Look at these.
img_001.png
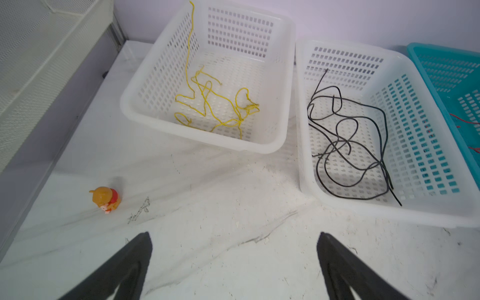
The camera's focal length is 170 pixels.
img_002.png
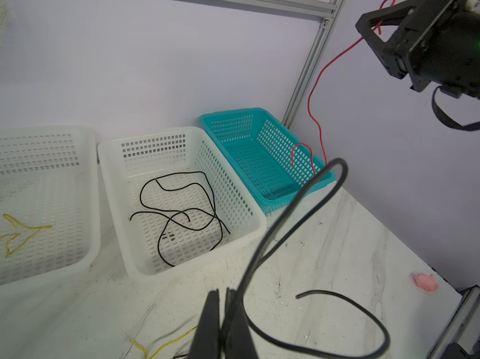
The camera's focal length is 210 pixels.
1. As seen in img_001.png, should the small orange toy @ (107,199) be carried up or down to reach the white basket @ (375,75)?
Up.
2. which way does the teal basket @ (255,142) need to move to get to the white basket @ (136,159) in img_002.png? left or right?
Left.
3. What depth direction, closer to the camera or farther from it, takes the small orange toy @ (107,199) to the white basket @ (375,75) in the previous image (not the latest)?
Farther.
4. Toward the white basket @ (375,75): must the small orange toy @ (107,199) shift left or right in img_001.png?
Right.
